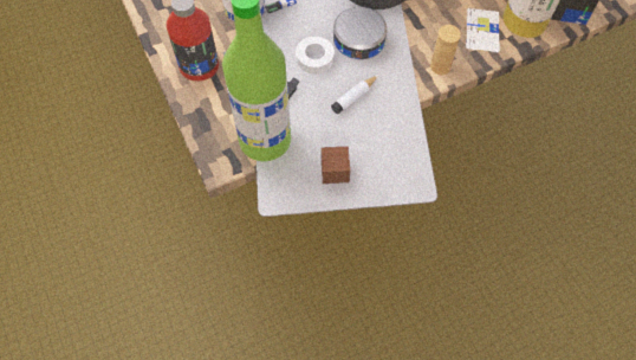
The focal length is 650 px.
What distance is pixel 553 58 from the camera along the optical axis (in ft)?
5.85

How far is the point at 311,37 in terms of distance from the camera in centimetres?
102.5

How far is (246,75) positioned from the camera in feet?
2.53

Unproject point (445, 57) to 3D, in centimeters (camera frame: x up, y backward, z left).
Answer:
(18.7, -97.8, -19.4)

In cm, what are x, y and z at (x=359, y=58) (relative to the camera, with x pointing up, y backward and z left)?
(19.1, -102.1, -6.6)

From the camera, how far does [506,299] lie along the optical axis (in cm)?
148.2

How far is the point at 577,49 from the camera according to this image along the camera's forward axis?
1797mm

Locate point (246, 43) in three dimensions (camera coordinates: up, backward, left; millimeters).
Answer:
(154, -741, 80)

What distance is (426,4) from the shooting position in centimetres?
108.4

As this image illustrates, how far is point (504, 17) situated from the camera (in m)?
1.06

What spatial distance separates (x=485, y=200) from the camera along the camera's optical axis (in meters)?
1.59

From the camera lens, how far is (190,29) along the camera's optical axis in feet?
3.01
